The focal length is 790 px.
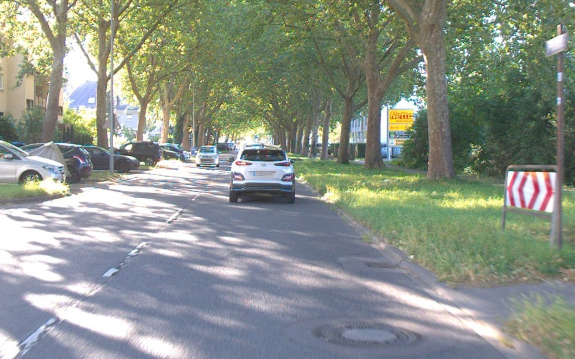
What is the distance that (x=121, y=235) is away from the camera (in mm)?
13883

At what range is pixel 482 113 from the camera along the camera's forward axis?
43897 millimetres

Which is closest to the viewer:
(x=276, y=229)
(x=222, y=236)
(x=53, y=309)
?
(x=53, y=309)

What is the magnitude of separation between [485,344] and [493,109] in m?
36.3

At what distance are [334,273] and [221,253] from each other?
2.07 meters

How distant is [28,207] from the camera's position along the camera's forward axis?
19.1m

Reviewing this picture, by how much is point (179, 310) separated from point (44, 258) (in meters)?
4.05

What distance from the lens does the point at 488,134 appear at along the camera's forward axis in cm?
4173

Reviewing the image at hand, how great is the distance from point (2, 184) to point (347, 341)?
61.2 feet

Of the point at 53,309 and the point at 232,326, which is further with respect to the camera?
the point at 53,309

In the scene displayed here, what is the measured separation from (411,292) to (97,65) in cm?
4840

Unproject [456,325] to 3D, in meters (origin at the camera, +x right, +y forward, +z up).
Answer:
(1.53, 7.32, -1.26)

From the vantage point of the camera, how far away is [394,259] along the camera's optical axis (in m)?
11.8

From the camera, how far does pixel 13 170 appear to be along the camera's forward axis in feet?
80.0

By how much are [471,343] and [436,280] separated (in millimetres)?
2842

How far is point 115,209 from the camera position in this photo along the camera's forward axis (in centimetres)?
1890

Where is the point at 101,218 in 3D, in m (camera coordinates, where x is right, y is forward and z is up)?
(-3.92, 16.65, -0.79)

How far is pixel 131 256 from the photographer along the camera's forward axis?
11182mm

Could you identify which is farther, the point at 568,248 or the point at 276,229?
the point at 276,229

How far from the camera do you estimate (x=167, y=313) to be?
24.6ft

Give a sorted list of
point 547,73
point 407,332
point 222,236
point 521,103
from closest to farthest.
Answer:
point 407,332 < point 222,236 < point 547,73 < point 521,103

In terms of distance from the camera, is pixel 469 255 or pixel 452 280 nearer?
pixel 452 280

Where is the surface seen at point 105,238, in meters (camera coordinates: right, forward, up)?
(-3.07, 13.32, -0.94)
